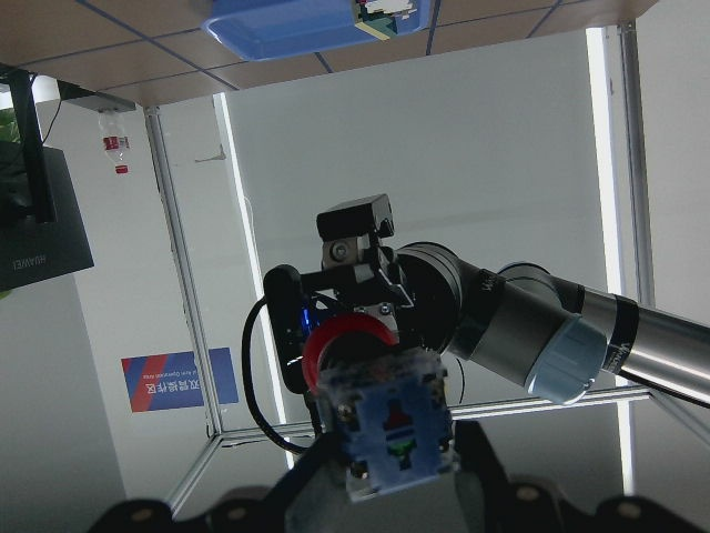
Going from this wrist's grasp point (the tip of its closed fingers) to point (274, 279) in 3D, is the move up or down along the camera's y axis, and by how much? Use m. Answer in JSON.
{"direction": "up", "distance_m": 0.049}

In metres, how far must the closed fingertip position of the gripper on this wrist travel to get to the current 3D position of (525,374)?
0.29

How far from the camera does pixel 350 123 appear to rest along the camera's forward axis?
2.43 metres

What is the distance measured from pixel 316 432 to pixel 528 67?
7.745 feet

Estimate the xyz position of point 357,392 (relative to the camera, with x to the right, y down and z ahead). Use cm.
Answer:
(0.0, 3.4, 14.0)

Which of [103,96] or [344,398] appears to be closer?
[344,398]

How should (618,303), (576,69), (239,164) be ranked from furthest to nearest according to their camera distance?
(239,164) > (576,69) > (618,303)

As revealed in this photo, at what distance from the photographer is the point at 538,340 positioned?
0.41m

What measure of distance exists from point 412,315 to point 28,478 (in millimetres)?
3390

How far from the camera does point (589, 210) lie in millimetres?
2387

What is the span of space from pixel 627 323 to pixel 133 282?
250.6cm

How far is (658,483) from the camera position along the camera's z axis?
98.15 inches

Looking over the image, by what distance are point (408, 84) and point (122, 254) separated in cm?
162.1

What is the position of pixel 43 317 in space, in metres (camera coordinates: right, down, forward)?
(-1.640, 0.264, 2.693)

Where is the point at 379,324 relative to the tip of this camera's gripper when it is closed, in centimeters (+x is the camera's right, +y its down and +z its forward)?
(-0.3, -3.4, 4.8)

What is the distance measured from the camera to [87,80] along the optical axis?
3.328 ft

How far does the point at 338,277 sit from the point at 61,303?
2.87 meters

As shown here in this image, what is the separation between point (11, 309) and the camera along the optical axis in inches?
106.54

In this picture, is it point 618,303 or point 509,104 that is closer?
point 618,303

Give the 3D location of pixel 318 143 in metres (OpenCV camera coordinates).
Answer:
(-0.184, -0.587, 2.468)

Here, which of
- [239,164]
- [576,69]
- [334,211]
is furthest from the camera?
[239,164]

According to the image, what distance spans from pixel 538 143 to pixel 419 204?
60.2cm

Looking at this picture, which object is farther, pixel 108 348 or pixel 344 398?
pixel 108 348

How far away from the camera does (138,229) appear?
254.3 centimetres

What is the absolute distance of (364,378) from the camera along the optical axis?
14.6cm

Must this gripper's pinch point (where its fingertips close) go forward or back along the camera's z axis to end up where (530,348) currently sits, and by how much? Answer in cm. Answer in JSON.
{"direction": "forward", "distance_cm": 25.2}

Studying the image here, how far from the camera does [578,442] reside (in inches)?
96.70
